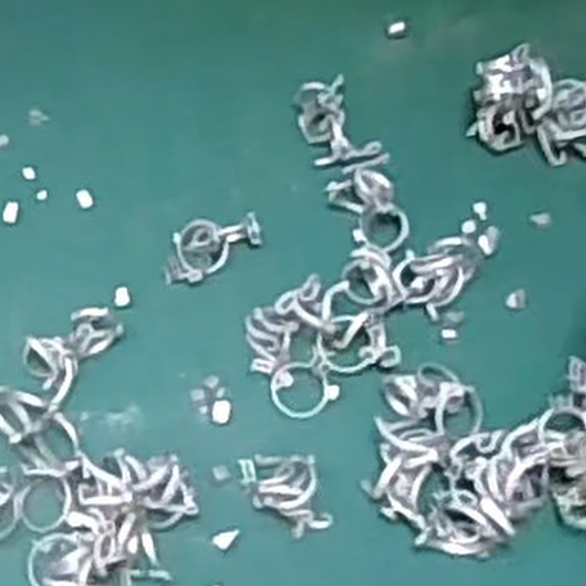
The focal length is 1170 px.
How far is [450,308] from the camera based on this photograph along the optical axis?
50.6 cm

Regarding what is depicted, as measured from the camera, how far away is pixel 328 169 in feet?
1.803

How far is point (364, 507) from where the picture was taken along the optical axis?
45.2cm

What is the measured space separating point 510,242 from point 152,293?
16.1cm

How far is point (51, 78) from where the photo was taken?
1.889ft

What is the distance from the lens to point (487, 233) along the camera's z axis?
0.528 meters

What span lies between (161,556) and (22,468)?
0.206 ft

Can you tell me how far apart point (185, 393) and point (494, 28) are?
273 mm

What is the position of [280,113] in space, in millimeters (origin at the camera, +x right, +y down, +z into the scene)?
(-6, -88, 568)

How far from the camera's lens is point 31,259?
517mm

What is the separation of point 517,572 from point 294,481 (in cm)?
8.5

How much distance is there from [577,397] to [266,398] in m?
0.119

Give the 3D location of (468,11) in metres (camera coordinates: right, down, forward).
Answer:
(0.095, -0.151, 0.626)

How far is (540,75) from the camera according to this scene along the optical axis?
544 mm

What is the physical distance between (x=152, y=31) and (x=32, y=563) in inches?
11.31

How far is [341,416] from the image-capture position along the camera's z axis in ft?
1.558

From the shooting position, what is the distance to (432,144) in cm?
56.3

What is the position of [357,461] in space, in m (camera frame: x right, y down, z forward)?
(0.024, 0.064, 0.463)
